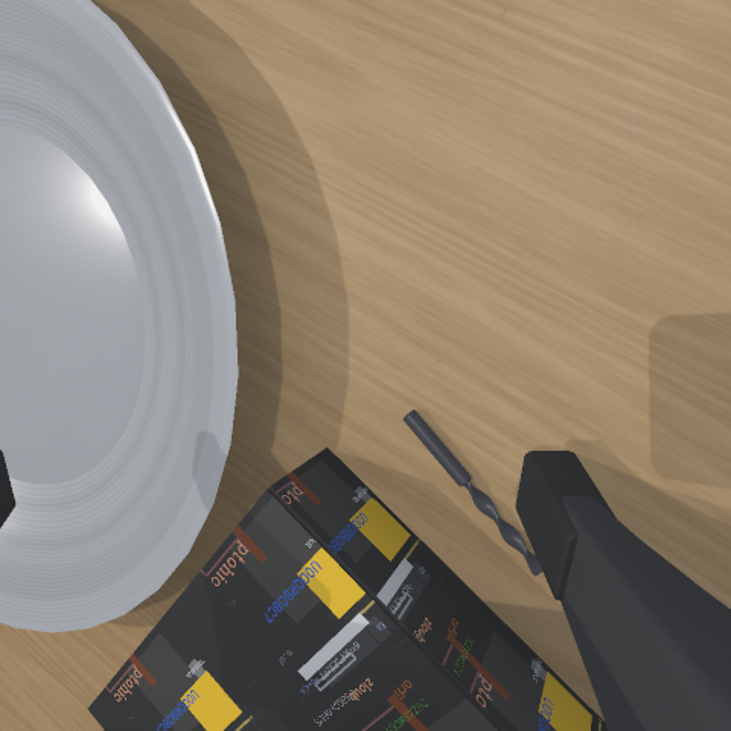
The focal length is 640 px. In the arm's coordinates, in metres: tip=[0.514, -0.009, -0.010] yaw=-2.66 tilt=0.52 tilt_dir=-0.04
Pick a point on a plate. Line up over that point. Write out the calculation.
Plate: pixel (9, 288)
Spot straight below the gripper: (383, 401)
Gap right in the picture ≈ -0.152 m
Gap up in the picture ≈ 0.027 m
Picture right, in the arm's axes = (cos(yaw), sin(yaw)) = (cos(-2.66), sin(-2.66)) = (-0.886, -0.463)
Picture up, in the arm's axes = (-sin(yaw), cos(yaw)) = (0.463, -0.886)
Move = gap right × picture right + gap up × picture up = -0.152 × (-0.886, -0.463) + 0.027 × (0.463, -0.886) = (0.147, 0.046) m
New position = tip + move = (0.514, -0.009) + (0.147, 0.046) = (0.661, 0.037) m
Length of the move = √(0.147² + 0.046²) = 0.154 m
Lined up before the move (within 0.02 m)? 0.154 ≥ 0.02, so no
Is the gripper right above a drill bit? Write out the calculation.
Drill bit: pixel (465, 480)
Spot straight below the gripper: (383, 401)
Gap right in the picture ≈ 0.026 m
Gap up in the picture ≈ -0.018 m
Picture right, in the arm's axes = (cos(yaw), sin(yaw)) = (cos(-2.66), sin(-2.66)) = (-0.886, -0.463)
Picture up, in the arm's axes = (-sin(yaw), cos(yaw)) = (0.463, -0.886)
Move = gap right × picture right + gap up × picture up = 0.026 × (-0.886, -0.463) + (-0.018) × (0.463, -0.886) = (-0.031, 0.004) m
New position = tip + move = (0.514, -0.009) + (-0.031, 0.004) = (0.483, -0.005) m
Length of the move = √((-0.031)² + 0.004²) = 0.031 m
Lined up (within 0.02 m)? 0.031 ≥ 0.02, so no
